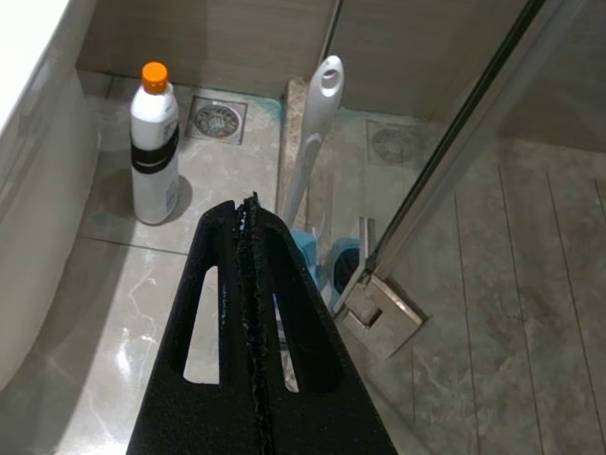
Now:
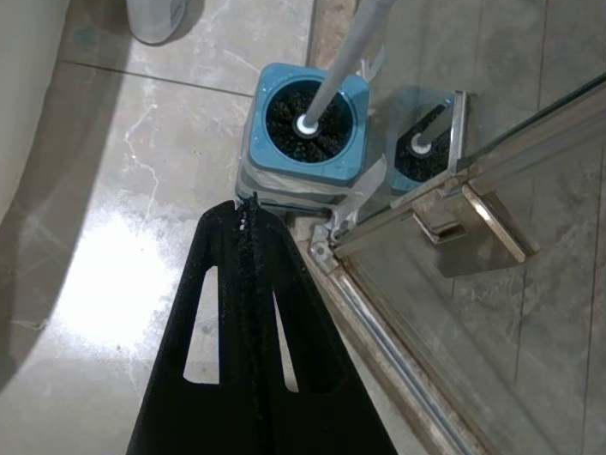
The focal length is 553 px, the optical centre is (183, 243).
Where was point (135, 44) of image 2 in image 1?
[139, 224]
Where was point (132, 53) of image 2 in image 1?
[136, 231]
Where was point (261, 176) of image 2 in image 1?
hidden
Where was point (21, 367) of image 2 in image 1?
out of view
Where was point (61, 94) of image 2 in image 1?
[79, 261]
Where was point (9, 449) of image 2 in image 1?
out of view
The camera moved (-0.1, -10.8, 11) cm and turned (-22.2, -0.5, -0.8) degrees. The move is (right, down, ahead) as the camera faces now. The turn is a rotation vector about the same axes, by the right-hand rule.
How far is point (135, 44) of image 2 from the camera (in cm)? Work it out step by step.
Same point in image 1: (139, 224)
Lens distortion: small
Corrected for the turn = (139, 224) rotated by (22.2, 0.5, 0.8) degrees = (142, -6)
Shift in y = -6 − 44 = -50 px
Pixels from centre = -6 − 243 = -249 px
Depth = (focal length × move down − pixels from centre × move ahead) ÷ shift = (553 × (-10.8) − (-249) × 11) ÷ (-50) = (-5972.4 − (-2739)) ÷ (-50) = -3233.4 ÷ (-50) = 64.7 cm
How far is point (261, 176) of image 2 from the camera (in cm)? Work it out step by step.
Same point in image 1: hidden, so can't triangulate
Depth ≈ 49.9 cm
